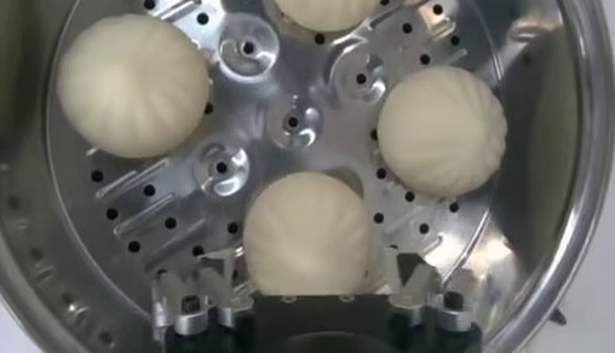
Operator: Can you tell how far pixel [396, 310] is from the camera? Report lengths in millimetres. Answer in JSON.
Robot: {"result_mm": 156}
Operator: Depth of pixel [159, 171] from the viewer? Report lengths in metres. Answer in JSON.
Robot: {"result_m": 0.231}
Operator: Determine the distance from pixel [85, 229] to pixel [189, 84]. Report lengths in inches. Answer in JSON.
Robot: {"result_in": 4.1}
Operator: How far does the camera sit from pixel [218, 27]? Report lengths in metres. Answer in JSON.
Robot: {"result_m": 0.233}
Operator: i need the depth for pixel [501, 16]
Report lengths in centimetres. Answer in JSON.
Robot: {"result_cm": 23.7}
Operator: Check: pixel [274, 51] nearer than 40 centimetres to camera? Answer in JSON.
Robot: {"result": true}
